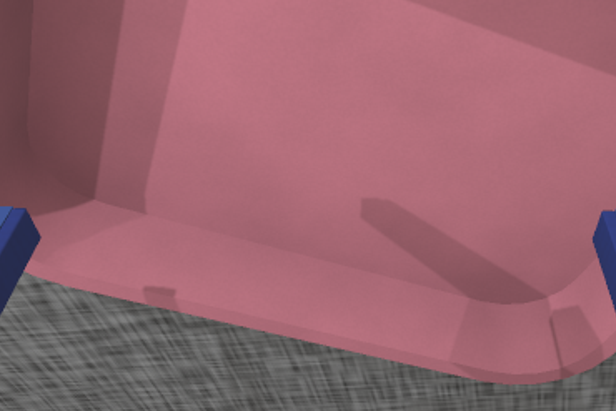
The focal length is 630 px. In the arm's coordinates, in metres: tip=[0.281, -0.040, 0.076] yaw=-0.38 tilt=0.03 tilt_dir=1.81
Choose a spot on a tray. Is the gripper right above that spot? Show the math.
Tray: pixel (382, 67)
Where the gripper would land: (339, 60)
Error right in the image ~ 0.009 m
Error up in the image ~ -0.002 m
Image right, in the arm's axes = (cos(yaw), sin(yaw)) = (cos(-0.38), sin(-0.38)) = (0.929, -0.371)
Image up, in the arm's axes = (-sin(yaw), cos(yaw)) = (0.371, 0.929)
Move = error right * image right + error up * image up = 0.009 * (0.929, -0.371) + (-0.002) * (0.371, 0.929) = (0.008, -0.005) m
New position = tip + move = (0.281, -0.040) + (0.008, -0.005) = (0.289, -0.045) m
Distance to move = sqrt(0.008**2 + (-0.005)**2) = 0.009 m
Lined up (within 0.02 m)? 0.009 < 0.02, so yes
